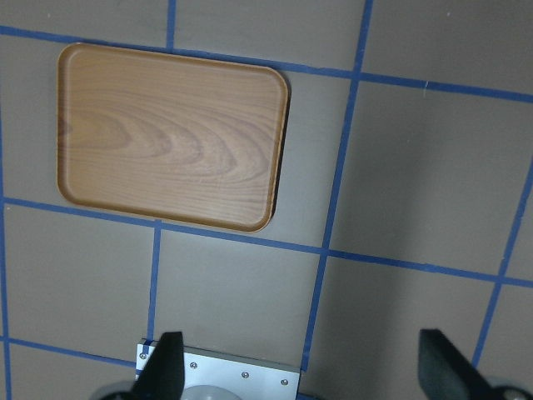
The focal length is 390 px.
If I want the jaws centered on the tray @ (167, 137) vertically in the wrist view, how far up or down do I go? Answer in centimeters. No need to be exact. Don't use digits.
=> Up eleven centimetres
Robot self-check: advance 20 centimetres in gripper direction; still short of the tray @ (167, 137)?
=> Yes
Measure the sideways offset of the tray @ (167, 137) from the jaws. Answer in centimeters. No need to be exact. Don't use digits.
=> Left fifteen centimetres
